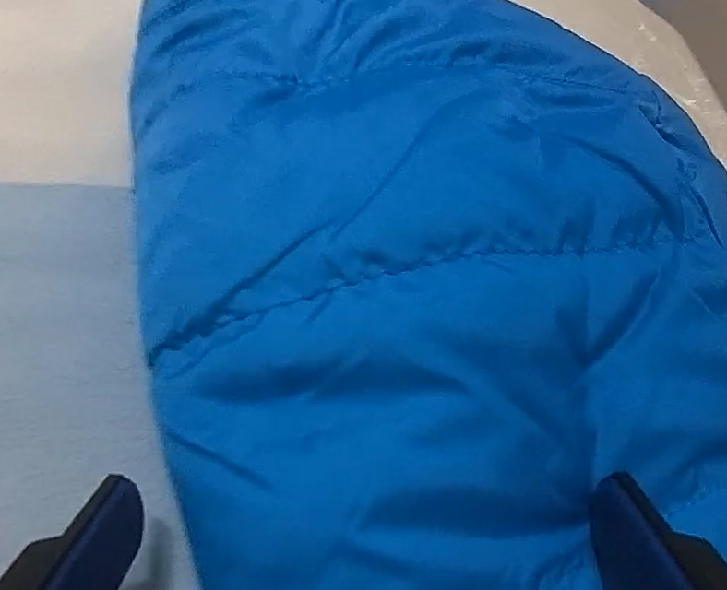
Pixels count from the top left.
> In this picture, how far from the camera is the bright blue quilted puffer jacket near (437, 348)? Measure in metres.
Estimated at 0.114 m.
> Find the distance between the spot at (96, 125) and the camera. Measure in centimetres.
15.7 cm from the camera.
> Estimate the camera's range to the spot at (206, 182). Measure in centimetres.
Around 12.8 cm.
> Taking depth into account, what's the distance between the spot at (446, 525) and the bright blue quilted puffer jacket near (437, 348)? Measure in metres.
roughly 0.036 m
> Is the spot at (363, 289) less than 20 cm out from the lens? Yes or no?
Yes.
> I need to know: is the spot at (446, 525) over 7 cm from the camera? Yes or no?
Yes.
